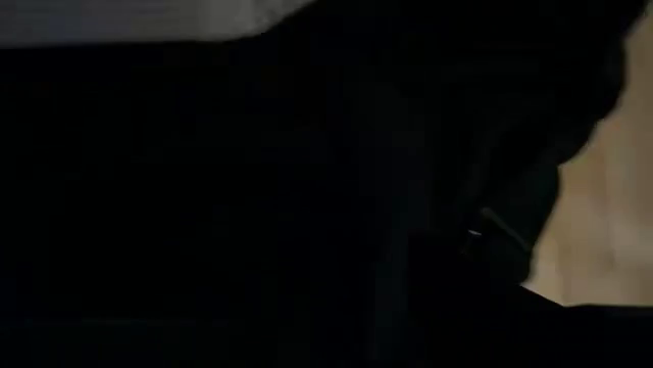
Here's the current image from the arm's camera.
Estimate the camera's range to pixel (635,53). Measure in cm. about 31.5 cm
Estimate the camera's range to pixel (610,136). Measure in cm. about 30.2 cm
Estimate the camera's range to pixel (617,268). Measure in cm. about 31.5 cm
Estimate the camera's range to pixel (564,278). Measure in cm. about 27.7 cm
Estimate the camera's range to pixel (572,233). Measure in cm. about 28.0 cm
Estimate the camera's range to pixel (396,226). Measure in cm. about 18.1 cm
